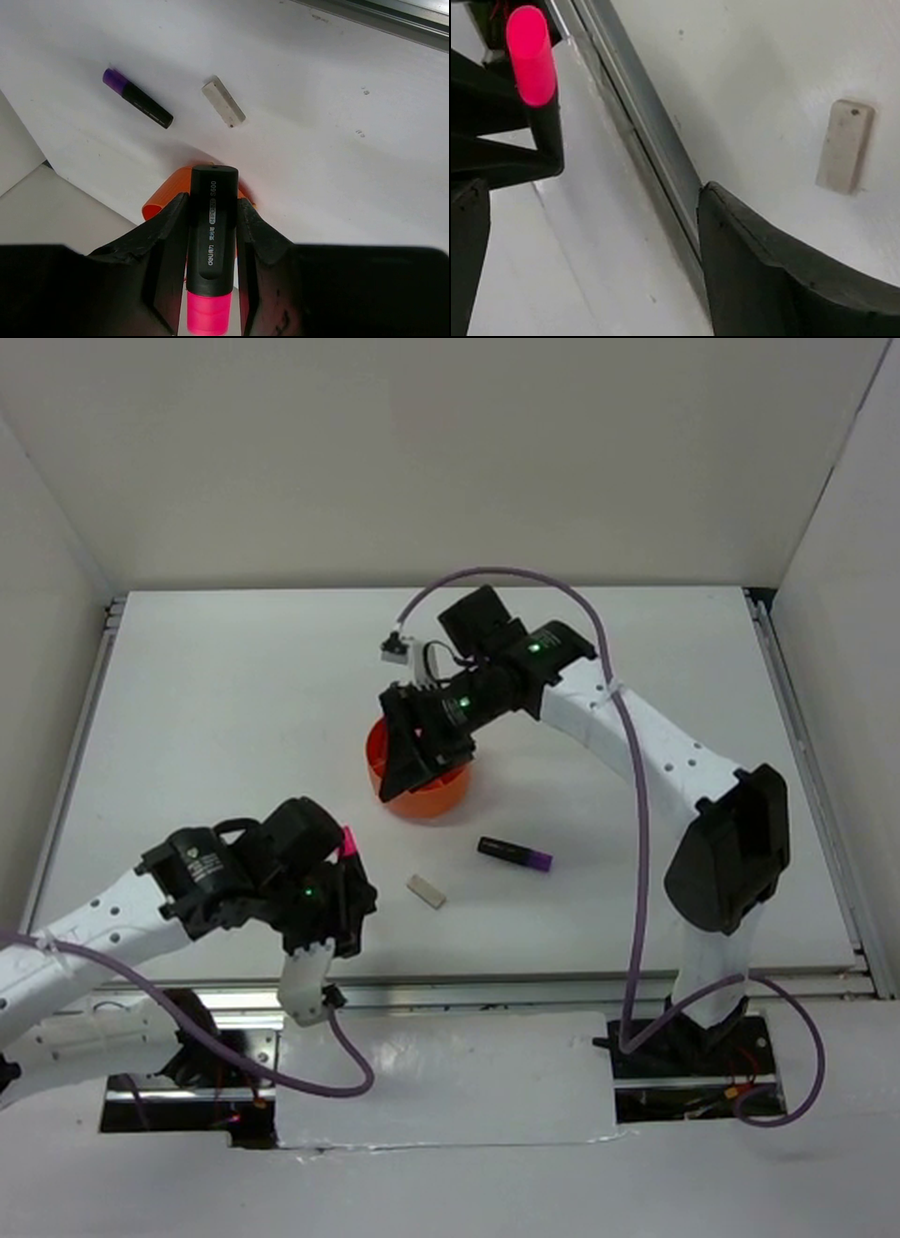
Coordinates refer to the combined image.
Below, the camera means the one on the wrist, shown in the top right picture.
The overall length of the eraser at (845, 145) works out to 2.2 inches.
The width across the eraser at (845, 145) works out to 0.9 inches.
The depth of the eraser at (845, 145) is 12.1 inches.
